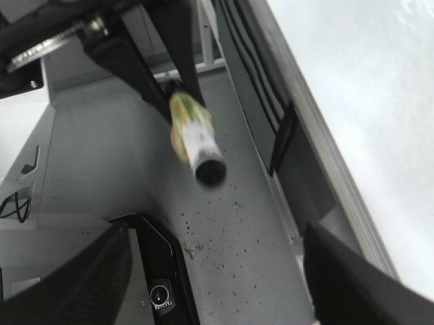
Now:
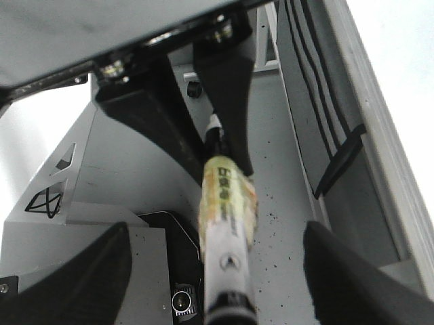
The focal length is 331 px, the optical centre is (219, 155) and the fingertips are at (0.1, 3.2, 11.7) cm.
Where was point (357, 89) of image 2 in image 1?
[279, 63]
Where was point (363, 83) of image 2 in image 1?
[282, 58]
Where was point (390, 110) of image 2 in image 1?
[305, 77]
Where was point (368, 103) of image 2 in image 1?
[288, 73]
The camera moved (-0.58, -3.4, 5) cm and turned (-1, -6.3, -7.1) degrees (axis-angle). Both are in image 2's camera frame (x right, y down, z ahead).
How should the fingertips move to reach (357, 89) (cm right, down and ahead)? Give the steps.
In image 1: (279, 63)
Lens distortion: small
With the camera's turn undone = (279, 63) rotated by (1, 6.3, 7.1) degrees = (330, 65)
Disparity in x = 330 - 357 = -27 px
Pixels from centre = 330 - 219 = 111 px
Depth = (focal length × move right - pixels from centre × move ahead) / disparity = (331 × (-0.58) - 111 × 5) / (-27) = (-191.98 - 555) / (-27) = -746.98 / (-27) = 27.7 cm
Right of the camera ≈ 11.4 cm
Down from the camera ≈ -5.5 cm
Offset = (right, down, depth) - fingertips = (11.4, -5.5, 27.7) - (0.1, 3.2, 11.7) = (11.3, -8.7, 16.0) cm
Between the fingers? no
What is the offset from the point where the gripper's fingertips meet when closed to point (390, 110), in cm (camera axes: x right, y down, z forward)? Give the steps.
In image 1: (305, 77)
Lens distortion: small
With the camera's turn undone = (305, 77) rotated by (1, 6.3, 7.1) degrees = (355, 82)
Disparity in x = 355 - 390 = -35 px
Pixels from centre = 355 - 219 = 136 px
Depth = (focal length × move right - pixels from centre × move ahead) / disparity = (331 × (-0.58) - 136 × 5) / (-35) = (-191.98 - 680) / (-35) = -871.98 / (-35) = 24.9 cm
Right of the camera ≈ 12.7 cm
Down from the camera ≈ -3.3 cm
Offset = (right, down, depth) - fingertips = (12.7, -3.3, 24.9) - (0.1, 3.2, 11.7) = (12.6, -6.5, 13.2) cm
Between the fingers? no
